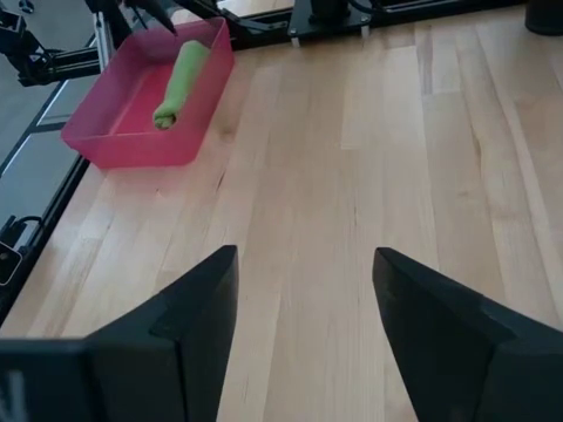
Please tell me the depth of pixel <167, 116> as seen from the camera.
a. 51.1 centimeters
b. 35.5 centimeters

a

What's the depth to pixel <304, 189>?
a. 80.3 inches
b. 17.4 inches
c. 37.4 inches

b

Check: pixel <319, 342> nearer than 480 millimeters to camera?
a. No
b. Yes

b

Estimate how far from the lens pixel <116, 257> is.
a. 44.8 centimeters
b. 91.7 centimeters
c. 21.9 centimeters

a

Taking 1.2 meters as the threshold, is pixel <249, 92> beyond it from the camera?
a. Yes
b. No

b

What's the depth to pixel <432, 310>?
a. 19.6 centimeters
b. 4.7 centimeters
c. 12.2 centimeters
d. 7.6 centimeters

d

